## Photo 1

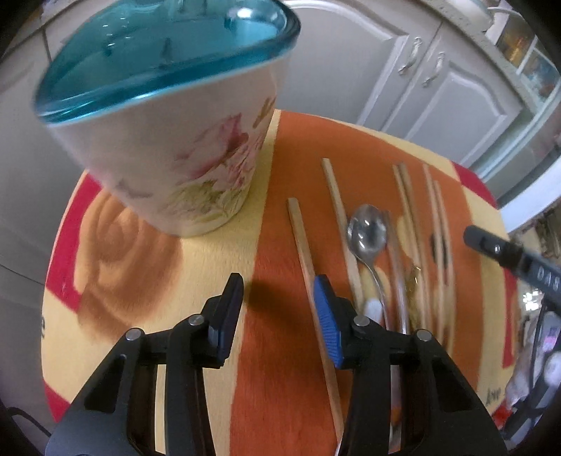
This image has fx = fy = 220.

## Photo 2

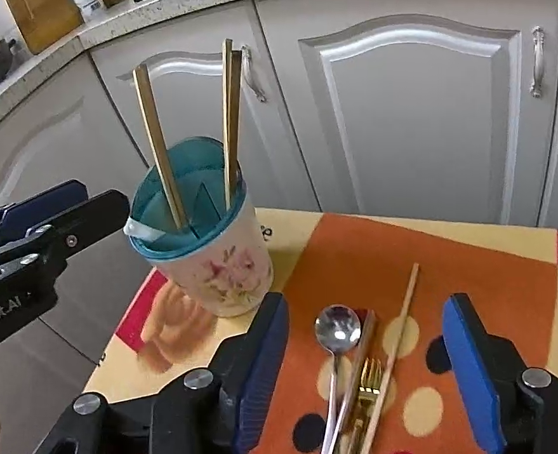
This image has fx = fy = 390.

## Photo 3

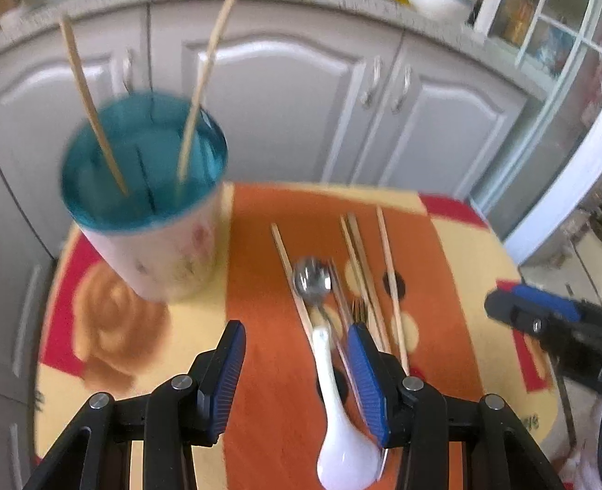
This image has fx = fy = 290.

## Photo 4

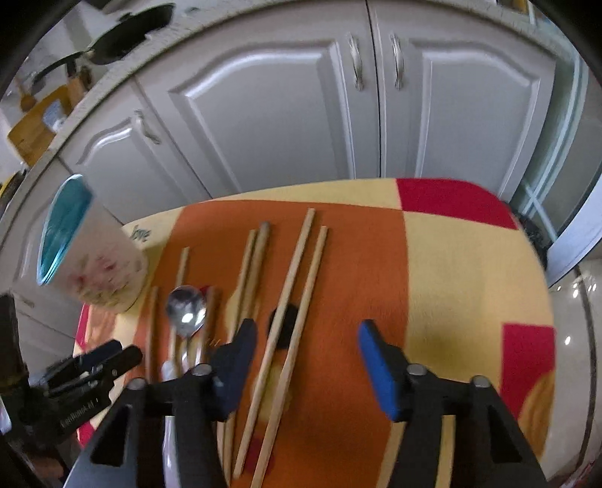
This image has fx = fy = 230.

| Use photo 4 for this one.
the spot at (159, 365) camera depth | 17.3 cm |
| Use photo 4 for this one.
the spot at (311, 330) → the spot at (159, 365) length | 14.8 cm |
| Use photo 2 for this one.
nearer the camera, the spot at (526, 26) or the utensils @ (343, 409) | The utensils @ (343, 409) |
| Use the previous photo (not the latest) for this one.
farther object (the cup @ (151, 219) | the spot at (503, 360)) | The spot at (503, 360) |
